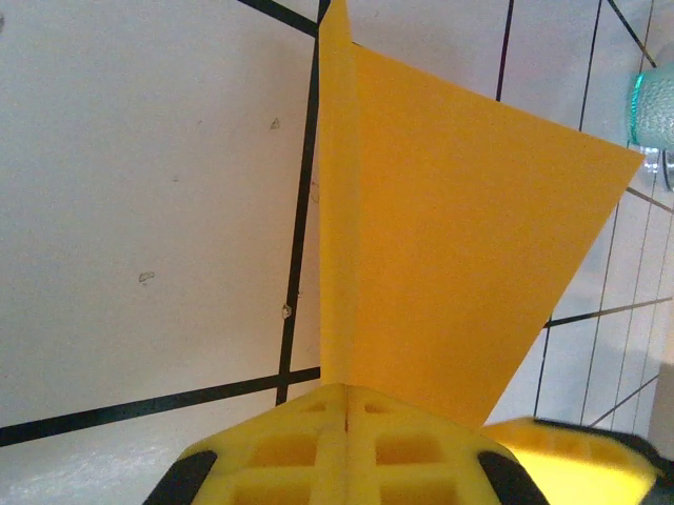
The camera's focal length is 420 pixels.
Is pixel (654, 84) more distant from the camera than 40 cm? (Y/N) N
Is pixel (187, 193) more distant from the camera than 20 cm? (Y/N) N
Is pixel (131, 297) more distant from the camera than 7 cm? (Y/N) Y
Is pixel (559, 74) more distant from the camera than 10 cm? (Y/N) Y
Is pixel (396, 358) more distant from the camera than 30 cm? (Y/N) N
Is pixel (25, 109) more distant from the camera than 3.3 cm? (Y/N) Y
